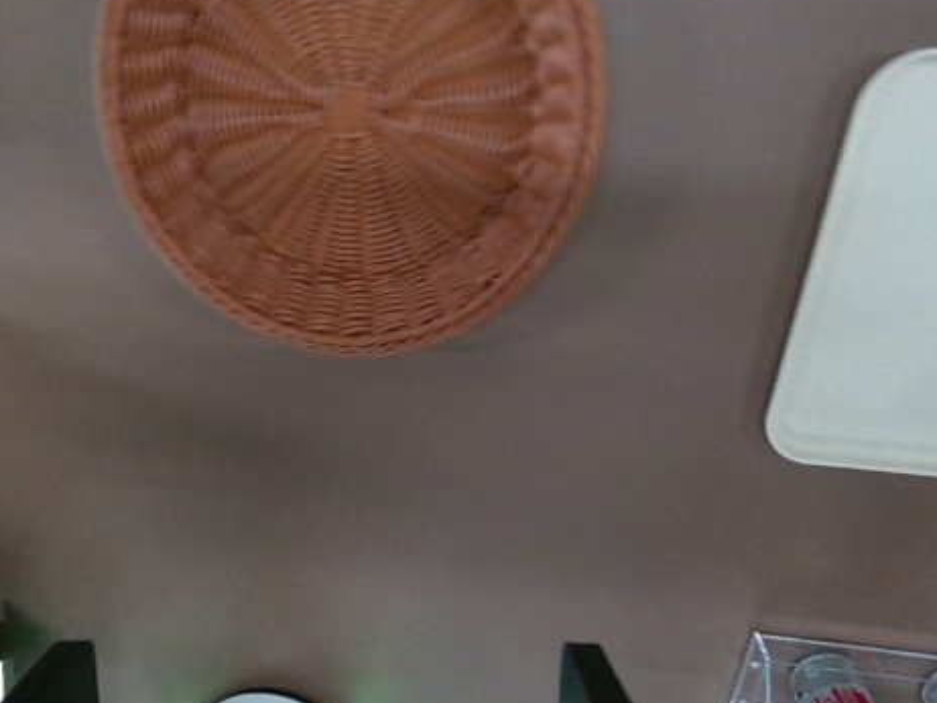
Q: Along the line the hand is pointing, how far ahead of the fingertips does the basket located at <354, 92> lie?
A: 35.6 centimeters
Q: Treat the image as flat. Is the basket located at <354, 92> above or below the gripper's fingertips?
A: above
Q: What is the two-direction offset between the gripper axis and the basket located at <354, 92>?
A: 1.0 centimeters left and 18.7 centimeters up
